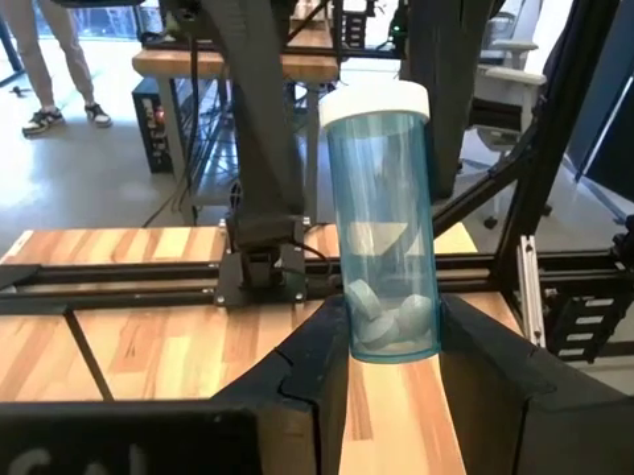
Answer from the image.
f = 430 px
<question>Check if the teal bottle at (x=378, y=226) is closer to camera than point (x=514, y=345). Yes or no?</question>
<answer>no</answer>
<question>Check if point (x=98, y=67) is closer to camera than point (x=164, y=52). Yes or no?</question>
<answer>no</answer>
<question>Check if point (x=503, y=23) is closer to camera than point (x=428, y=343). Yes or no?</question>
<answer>no</answer>
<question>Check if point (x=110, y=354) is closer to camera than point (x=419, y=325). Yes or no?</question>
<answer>no</answer>
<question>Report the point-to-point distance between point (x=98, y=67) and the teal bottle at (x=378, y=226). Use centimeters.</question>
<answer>464.0 cm</answer>
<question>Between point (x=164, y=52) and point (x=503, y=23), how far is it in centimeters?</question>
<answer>355.2 cm</answer>
